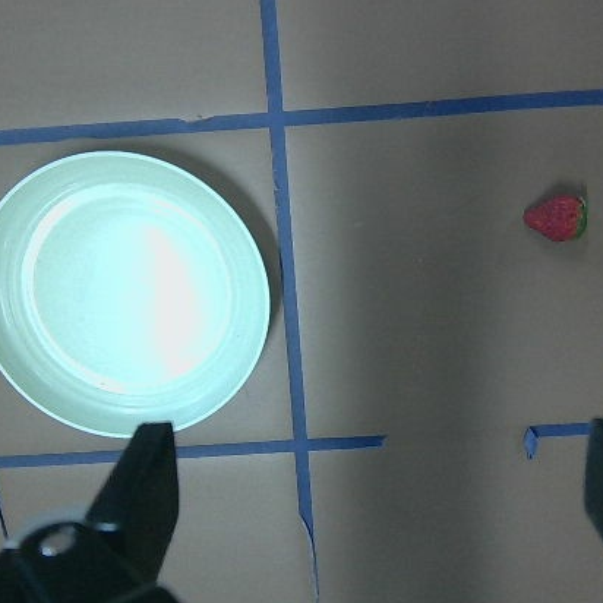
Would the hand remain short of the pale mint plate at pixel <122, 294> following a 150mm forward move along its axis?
Yes.
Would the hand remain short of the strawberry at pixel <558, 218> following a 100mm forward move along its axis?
Yes.
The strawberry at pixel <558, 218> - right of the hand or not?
Yes.
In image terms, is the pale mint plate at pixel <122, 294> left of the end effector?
Yes.
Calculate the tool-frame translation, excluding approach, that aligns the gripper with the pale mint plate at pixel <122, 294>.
162mm left and 40mm down.
